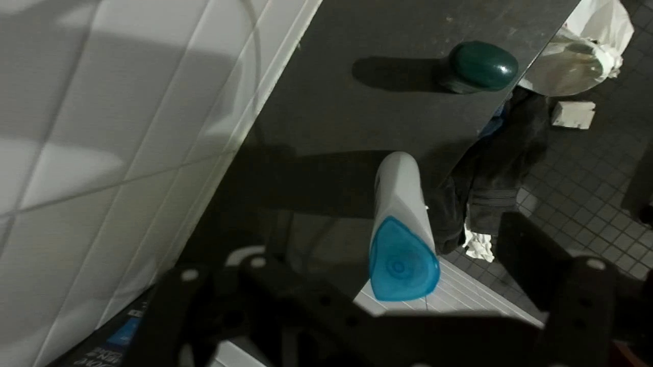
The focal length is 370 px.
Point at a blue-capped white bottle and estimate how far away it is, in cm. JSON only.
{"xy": [404, 265], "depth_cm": 20.1}
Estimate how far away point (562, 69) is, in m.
1.01
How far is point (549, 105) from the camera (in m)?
1.26
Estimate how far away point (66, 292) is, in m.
0.29
